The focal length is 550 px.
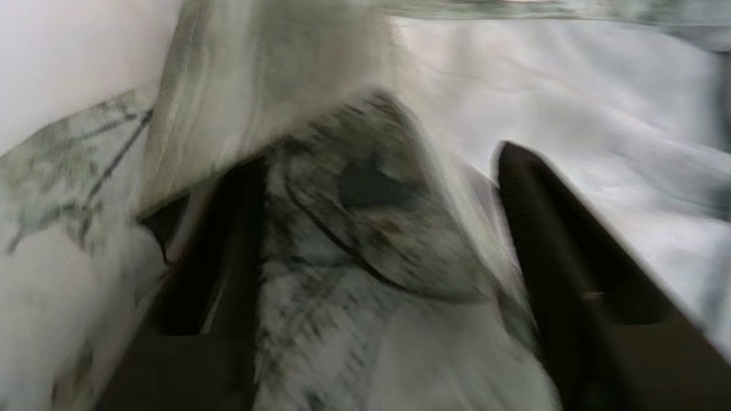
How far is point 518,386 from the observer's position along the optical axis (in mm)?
173

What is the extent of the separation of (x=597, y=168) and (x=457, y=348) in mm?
103

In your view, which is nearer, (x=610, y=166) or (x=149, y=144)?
(x=149, y=144)

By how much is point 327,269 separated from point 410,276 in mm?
26

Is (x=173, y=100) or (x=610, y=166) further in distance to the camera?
(x=610, y=166)

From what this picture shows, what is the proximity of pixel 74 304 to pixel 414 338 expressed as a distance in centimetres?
9.5

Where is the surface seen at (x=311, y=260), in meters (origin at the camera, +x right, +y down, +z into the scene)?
(-0.017, 0.017, 0.167)

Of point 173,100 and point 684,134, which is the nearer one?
point 173,100

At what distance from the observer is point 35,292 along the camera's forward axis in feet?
0.399

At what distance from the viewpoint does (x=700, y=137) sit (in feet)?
0.784

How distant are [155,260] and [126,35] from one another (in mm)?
64

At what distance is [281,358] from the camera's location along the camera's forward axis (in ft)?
0.497

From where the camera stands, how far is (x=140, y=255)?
0.135m

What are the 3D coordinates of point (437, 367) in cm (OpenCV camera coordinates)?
(2.1, 4.9, 16.6)

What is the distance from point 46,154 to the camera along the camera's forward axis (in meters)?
0.131

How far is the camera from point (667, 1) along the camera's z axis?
0.239 m

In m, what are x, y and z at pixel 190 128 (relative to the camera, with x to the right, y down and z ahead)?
(-0.045, -0.020, 0.137)

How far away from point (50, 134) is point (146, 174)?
26mm

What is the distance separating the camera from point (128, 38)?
0.483 ft

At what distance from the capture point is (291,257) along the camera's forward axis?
16.5 centimetres
